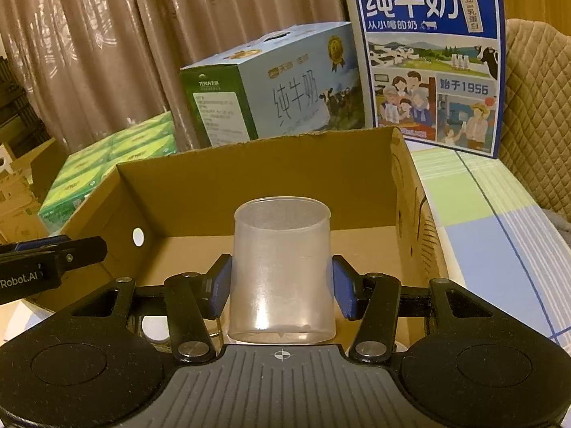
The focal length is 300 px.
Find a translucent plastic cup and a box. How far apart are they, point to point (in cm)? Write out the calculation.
Translucent plastic cup: pixel (281, 277), depth: about 11.8 cm
Box: pixel (294, 80), depth: about 37.7 cm
Difference across the image: about 17.8 cm
Depth difference = 37.7 - 11.8 = 25.9 cm
Straight-line distance = sqrt(difference across the image^2 + depth difference^2) = sqrt(17.8^2 + 25.9^2) = 31.4 cm
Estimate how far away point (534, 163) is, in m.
0.486
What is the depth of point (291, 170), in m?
0.307
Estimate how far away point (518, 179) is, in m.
0.510
